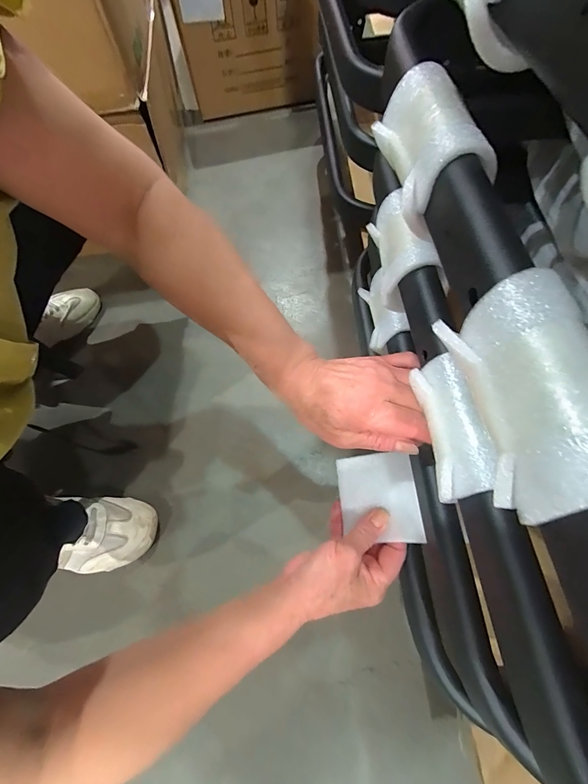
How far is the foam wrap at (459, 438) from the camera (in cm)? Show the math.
Opposite edges: (438, 356), (472, 495)
True size ≈ 8.2 cm
Apparent size = √((472 - 438)² + (495 - 356)²) = 143 px
Focal length ≈ 340 px
Depth = focal length × true size / apparent size = 340 × 8.2 / 143 = 19.5 cm
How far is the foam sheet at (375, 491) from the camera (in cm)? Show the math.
Opposite edges: (381, 453), (381, 543)
True size ≈ 8.5 cm
Apparent size = 543 - 453 = 90 px
Depth = focal length × true size / apparent size = 340 × 8.5 / 90 = 32.1 cm
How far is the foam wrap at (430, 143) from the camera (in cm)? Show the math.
Opposite edges: (434, 62), (492, 183)
True size ≈ 7.3 cm
Apparent size = √((492 - 434)² + (183 - 62)²) = 134 px
Depth = focal length × true size / apparent size = 340 × 7.3 / 134 = 18.5 cm
